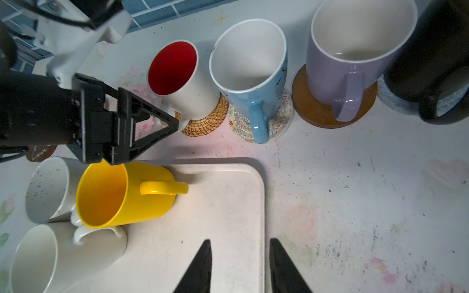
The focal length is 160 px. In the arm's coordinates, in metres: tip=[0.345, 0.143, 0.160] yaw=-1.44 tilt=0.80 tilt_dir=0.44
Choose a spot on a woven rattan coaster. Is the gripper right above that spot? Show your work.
Woven rattan coaster: at (207, 119)
Going straight down, the gripper lands at: (268, 221)
Gap right in the image ≈ -0.099 m
Gap up in the image ≈ 0.156 m
Image right, in the arm's axes = (cos(yaw), sin(yaw)) = (cos(-1.44), sin(-1.44)) = (0.130, -0.991)
Image up, in the arm's axes = (-sin(yaw), cos(yaw)) = (0.991, 0.130)
Move = gap right × image right + gap up × image up = -0.099 × (0.130, -0.991) + 0.156 × (0.991, 0.130) = (0.142, 0.118) m
New position = tip + move = (0.345, 0.143) + (0.142, 0.118) = (0.487, 0.261) m
Distance to move = √(0.142² + 0.118²) = 0.185 m
Lined up (within 0.02 m)? 0.185 ≥ 0.02, so no
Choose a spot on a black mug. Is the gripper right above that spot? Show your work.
Black mug: at (431, 58)
Going straight down, the gripper lands at: (268, 221)
Gap right in the image ≈ 0.172 m
Gap up in the image ≈ 0.152 m
Image right, in the arm's axes = (cos(yaw), sin(yaw)) = (cos(-1.44), sin(-1.44)) = (0.130, -0.991)
Image up, in the arm's axes = (-sin(yaw), cos(yaw)) = (0.991, 0.130)
Move = gap right × image right + gap up × image up = 0.172 × (0.130, -0.991) + 0.152 × (0.991, 0.130) = (0.173, -0.151) m
New position = tip + move = (0.345, 0.143) + (0.173, -0.151) = (0.518, -0.008) m
Distance to move = √(0.173² + (-0.151)²) = 0.230 m
Lined up (within 0.02 m)? 0.230 ≥ 0.02, so no
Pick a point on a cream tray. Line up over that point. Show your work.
Cream tray: at (228, 215)
Going straight down, the gripper lands at: (268, 221)
Gap right in the image ≈ -0.059 m
Gap up in the image ≈ 0.006 m
Image right, in the arm's axes = (cos(yaw), sin(yaw)) = (cos(-1.44), sin(-1.44)) = (0.130, -0.991)
Image up, in the arm's axes = (-sin(yaw), cos(yaw)) = (0.991, 0.130)
Move = gap right × image right + gap up × image up = -0.059 × (0.130, -0.991) + 0.006 × (0.991, 0.130) = (-0.002, 0.059) m
New position = tip + move = (0.345, 0.143) + (-0.002, 0.059) = (0.343, 0.202) m
Distance to move = √((-0.002)² + 0.059²) = 0.059 m
Already lined up (within 0.02 m)? 0.059 ≥ 0.02, so no
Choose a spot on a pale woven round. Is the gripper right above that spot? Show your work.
Pale woven round: at (279, 119)
Going straight down, the gripper lands at: (268, 221)
Gap right in the image ≈ 0.022 m
Gap up in the image ≈ 0.140 m
Image right, in the arm's axes = (cos(yaw), sin(yaw)) = (cos(-1.44), sin(-1.44)) = (0.130, -0.991)
Image up, in the arm's axes = (-sin(yaw), cos(yaw)) = (0.991, 0.130)
Move = gap right × image right + gap up × image up = 0.022 × (0.130, -0.991) + 0.140 × (0.991, 0.130) = (0.142, -0.004) m
New position = tip + move = (0.345, 0.143) + (0.142, -0.004) = (0.487, 0.139) m
Distance to move = √(0.142² + (-0.004)²) = 0.142 m
Lined up (within 0.02 m)? 0.142 ≥ 0.02, so no
